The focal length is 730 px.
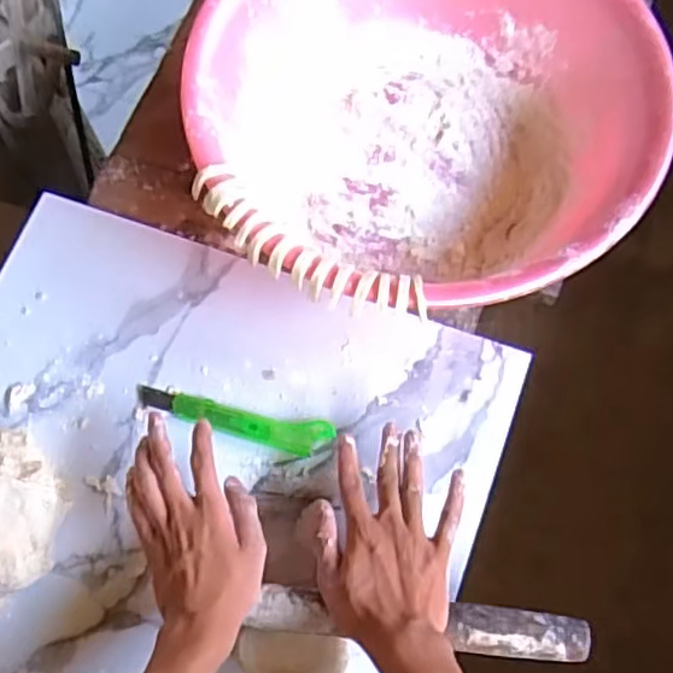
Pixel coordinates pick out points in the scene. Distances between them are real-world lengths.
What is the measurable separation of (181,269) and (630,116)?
1.388 feet

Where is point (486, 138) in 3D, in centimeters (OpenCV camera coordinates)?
(14.8, -19.2, 78.9)

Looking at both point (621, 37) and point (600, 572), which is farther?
point (600, 572)

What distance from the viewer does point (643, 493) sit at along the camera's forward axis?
150.9 cm

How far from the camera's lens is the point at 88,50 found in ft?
6.273

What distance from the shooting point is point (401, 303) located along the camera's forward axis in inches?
23.02

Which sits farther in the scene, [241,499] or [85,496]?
[85,496]

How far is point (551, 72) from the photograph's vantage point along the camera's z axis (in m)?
0.787

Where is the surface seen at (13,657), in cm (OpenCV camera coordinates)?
(-26.0, 25.7, 54.0)

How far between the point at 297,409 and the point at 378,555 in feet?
0.560

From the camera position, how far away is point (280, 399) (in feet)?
2.134

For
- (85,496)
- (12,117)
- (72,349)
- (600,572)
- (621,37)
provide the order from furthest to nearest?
(600,572) > (12,117) > (621,37) > (72,349) > (85,496)

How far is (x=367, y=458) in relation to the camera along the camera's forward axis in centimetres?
63.1

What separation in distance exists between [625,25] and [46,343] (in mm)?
592

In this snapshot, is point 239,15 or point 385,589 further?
point 239,15

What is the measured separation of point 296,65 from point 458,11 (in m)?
0.176

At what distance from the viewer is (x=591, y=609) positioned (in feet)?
4.818

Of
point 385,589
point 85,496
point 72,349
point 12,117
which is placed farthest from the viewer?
point 12,117

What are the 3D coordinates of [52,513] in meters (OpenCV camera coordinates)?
(-0.231, 0.143, 0.564)

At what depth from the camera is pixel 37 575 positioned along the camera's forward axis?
552 millimetres

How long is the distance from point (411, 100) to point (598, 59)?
17.5 cm

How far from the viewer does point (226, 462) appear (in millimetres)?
617

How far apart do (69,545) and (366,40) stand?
58.1 cm
